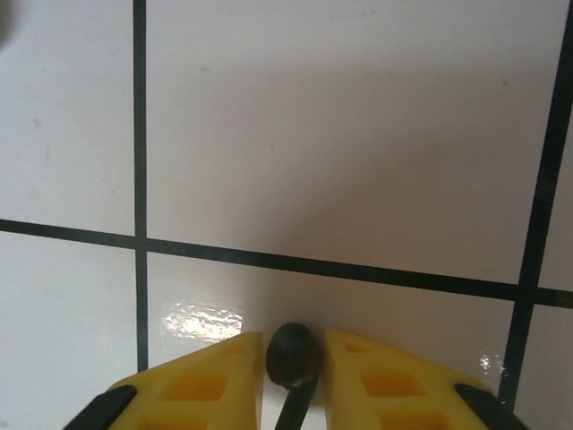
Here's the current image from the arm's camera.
Judging by eye, the black earbud at <293, 356> is 3.5 in from the camera.
Of pixel <431, 101> and pixel <197, 290>, the camera is closer to pixel <431, 101>.
Measured from the camera, pixel <287, 14> is 3.3 in away.
The vector from the tiled floor at <340, 134> to the black earbud at <293, 356> has a length of 2.2 in.
